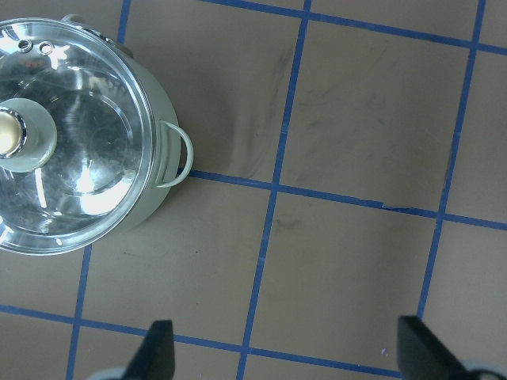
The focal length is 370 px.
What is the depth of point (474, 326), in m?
0.522
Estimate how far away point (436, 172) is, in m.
0.508
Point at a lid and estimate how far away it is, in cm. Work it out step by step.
Location: (87, 157)
Edge pixels: (76, 25), (76, 248)
Apparent size = 248 − 25 = 223 px
True size ≈ 22.6 cm
Depth = focal length × true size / apparent size = 370 × 22.6 / 223 = 37.5 cm
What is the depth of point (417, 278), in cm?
51.7
